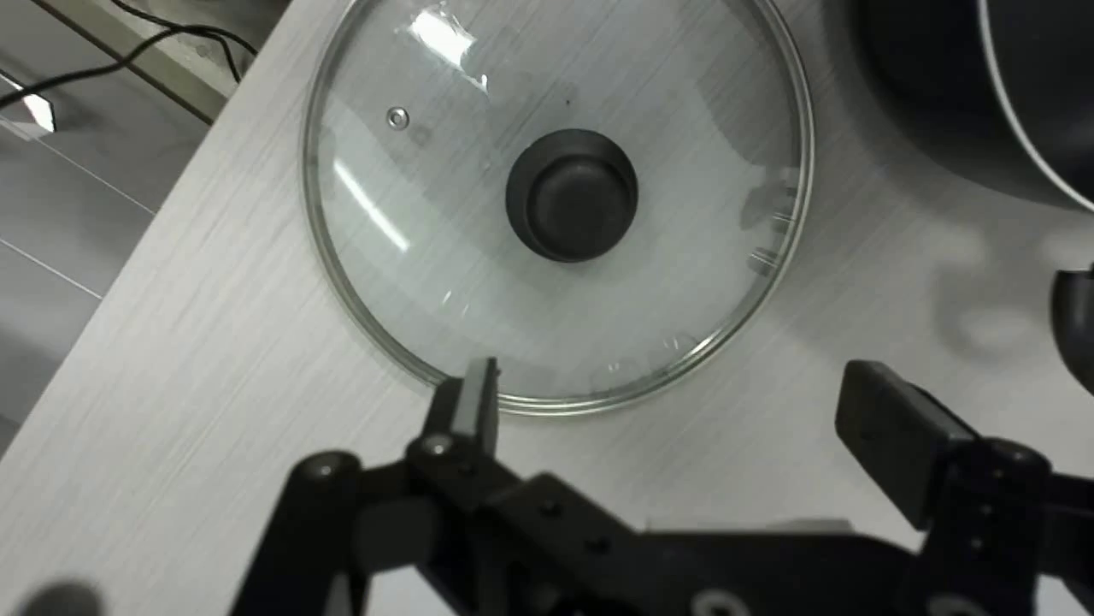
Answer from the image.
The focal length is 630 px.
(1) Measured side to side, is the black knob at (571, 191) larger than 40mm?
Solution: yes
